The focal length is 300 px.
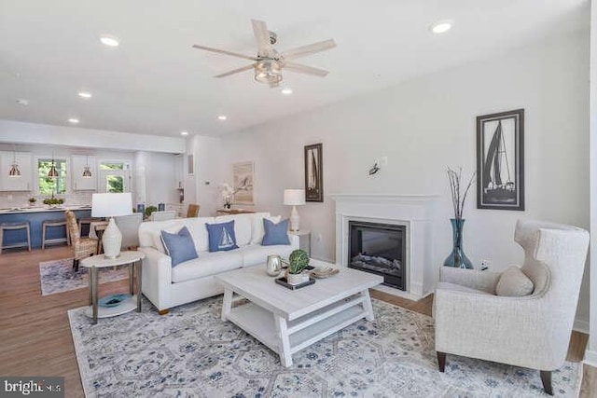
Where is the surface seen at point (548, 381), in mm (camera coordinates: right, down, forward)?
(1563, 1145, 1891)

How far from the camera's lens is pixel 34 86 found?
3941 millimetres

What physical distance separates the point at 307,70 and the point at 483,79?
79.1 inches

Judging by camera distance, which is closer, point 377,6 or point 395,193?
point 377,6

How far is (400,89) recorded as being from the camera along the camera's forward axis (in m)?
3.95

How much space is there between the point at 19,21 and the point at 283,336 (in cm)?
321

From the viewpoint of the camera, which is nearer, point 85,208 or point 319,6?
point 319,6

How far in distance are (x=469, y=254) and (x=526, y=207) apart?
0.76m

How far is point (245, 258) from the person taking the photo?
12.3ft

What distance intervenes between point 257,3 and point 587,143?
117 inches

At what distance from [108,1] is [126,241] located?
12.9 ft

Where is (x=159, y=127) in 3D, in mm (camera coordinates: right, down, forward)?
(-3086, -1590, 6680)

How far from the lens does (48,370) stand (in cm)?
219

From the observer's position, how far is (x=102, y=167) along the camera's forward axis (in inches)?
334

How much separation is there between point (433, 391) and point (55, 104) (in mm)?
6177

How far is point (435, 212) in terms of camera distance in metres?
3.66

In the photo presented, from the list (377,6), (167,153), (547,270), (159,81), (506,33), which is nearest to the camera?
(547,270)

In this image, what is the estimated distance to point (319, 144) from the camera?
5.05m

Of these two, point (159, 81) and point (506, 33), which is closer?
point (506, 33)

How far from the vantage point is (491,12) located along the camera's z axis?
7.68ft

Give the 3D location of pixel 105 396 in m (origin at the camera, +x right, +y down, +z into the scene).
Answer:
(-1.22, 1.25, 1.91)

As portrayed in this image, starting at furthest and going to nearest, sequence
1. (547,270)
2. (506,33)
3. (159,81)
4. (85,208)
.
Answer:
(85,208) > (159,81) > (506,33) > (547,270)

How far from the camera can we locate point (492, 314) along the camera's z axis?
1939mm
